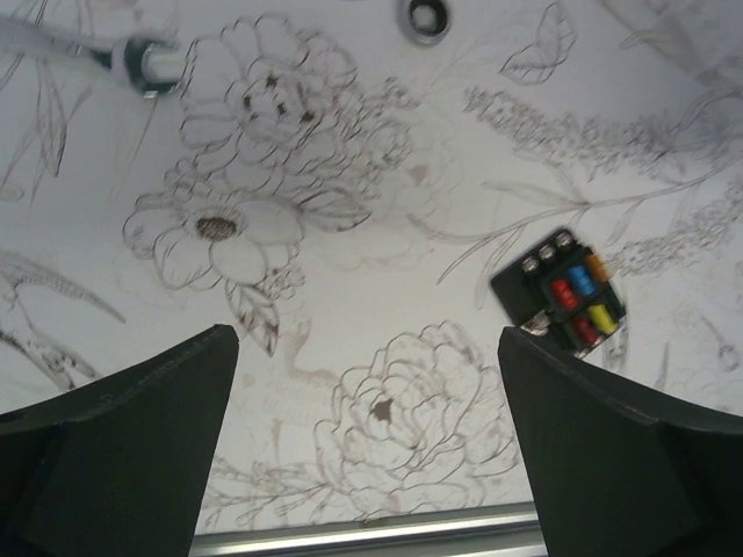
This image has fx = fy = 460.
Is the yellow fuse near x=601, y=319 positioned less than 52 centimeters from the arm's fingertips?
Yes.
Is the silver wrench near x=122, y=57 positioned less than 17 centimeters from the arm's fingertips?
No.
